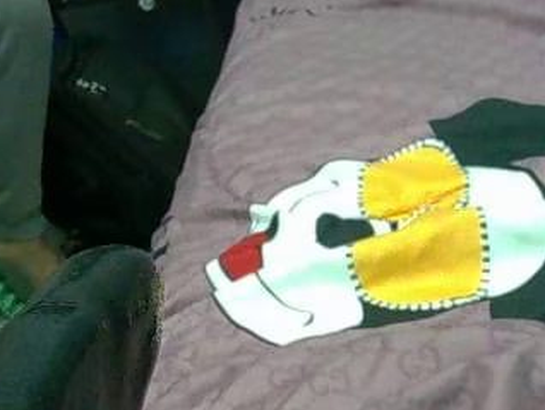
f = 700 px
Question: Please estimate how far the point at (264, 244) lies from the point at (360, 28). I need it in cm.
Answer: 33.5

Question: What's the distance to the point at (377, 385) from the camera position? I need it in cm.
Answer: 25.5

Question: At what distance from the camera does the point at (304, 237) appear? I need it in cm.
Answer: 38.8

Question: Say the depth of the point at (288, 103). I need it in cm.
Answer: 55.5

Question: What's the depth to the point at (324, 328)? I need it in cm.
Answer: 32.0

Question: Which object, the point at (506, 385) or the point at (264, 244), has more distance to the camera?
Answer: point at (264, 244)

